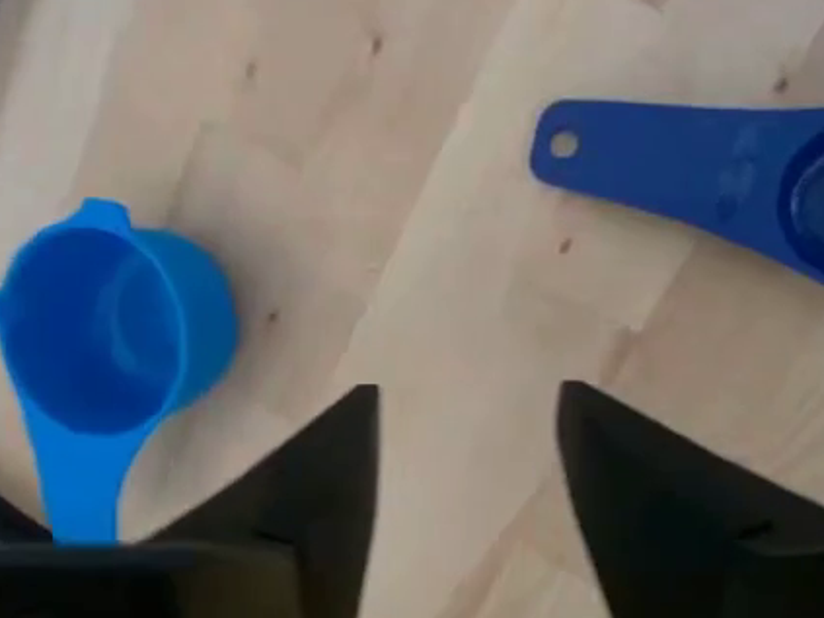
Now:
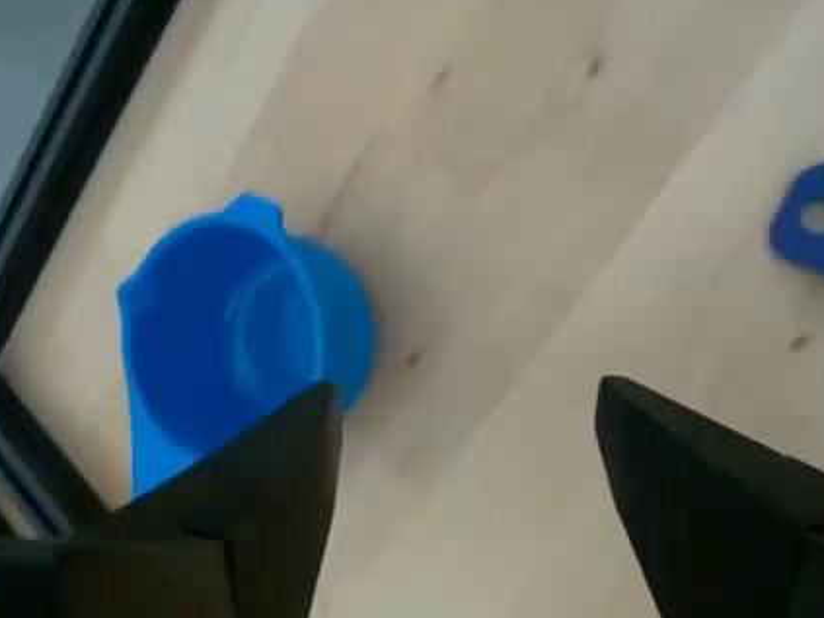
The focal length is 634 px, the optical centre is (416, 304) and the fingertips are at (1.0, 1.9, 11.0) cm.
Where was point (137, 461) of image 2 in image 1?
[39, 455]
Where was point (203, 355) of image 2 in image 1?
[83, 353]
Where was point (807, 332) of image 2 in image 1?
[569, 237]
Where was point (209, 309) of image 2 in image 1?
[81, 308]
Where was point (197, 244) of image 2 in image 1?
[54, 252]
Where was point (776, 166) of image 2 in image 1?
[526, 108]
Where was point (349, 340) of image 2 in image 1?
[214, 316]
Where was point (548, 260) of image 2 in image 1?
[368, 212]
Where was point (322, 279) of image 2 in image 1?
[178, 266]
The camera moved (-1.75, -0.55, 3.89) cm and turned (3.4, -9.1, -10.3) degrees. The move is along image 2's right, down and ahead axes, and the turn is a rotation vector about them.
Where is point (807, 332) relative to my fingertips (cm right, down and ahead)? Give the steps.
Match in image 1: (569, 237)
Lens distortion: small
With the camera's turn undone = (569, 237) rotated by (-3.4, 9.1, 10.3) degrees = (686, 311)
Parallax in x = 686 - 807 = -121 px
Pixels from centre = 686 - 416 = 270 px
Depth = (focal length * move right - pixels from centre * move ahead) / parallax = (634 * (-1.75) - 270 * 3.89) / (-121) = (-1109.5 - 1050.3) / (-121) = -2159.8 / (-121) = 17.8 cm
Right of the camera ~ 11.1 cm
Down from the camera ~ 0.8 cm
Offset = (right, down, depth) - fingertips = (11.1, 0.8, 17.8) - (1.0, 1.9, 11.0) = (10.1, -1.1, 6.8) cm
Would the fingertips close on that exact spot? no
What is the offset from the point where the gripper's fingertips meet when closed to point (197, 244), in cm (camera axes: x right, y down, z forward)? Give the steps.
Match in image 1: (54, 252)
Lens distortion: small
With the camera's turn undone = (54, 252) rotated by (-3.4, 9.1, 10.3) degrees = (189, 242)
Parallax in x = 189 - 197 = -8 px, too small to triangulate
Estimated depth ~ 20.8 cm
Right of the camera = (x - centre x) * depth / focal length = (197 - 416) * 20.8 / 634 = -7.2 cm
Down from the camera = (y - centre y) * depth / focal length = (244 - 304) * 20.8 / 634 = -2.0 cm
Offset = (right, down, depth) - fingertips = (-7.2, -2.0, 20.8) - (1.0, 1.9, 11.0) = (-8.2, -3.9, 9.8) cm
Would the fingertips close on that exact spot? no
